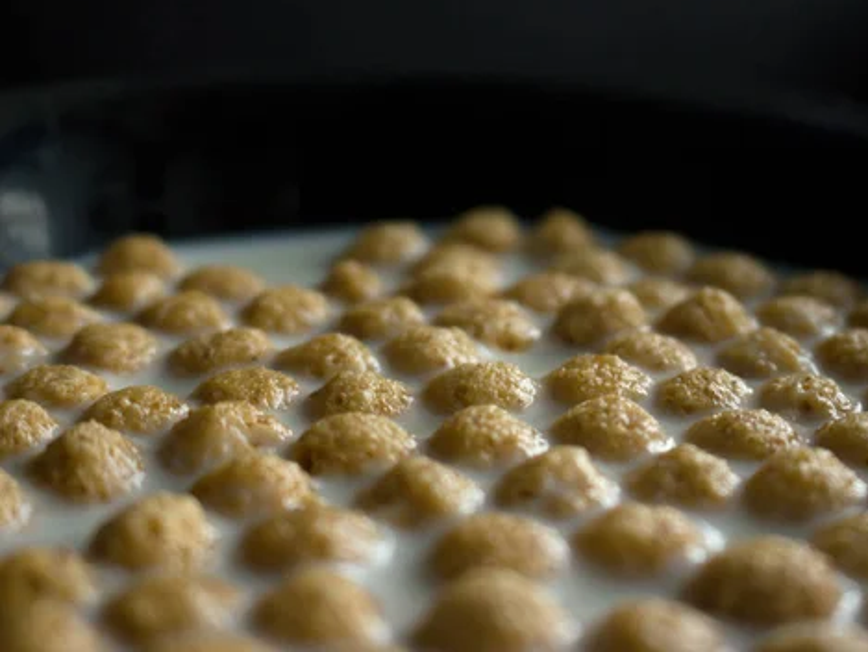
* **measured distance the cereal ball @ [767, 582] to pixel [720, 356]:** 5.1 cm
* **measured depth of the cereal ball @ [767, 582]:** 17.0 cm
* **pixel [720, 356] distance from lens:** 21.8 cm
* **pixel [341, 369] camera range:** 21.2 cm
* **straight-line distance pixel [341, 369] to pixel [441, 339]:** 1.1 cm
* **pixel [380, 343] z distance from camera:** 22.3 cm
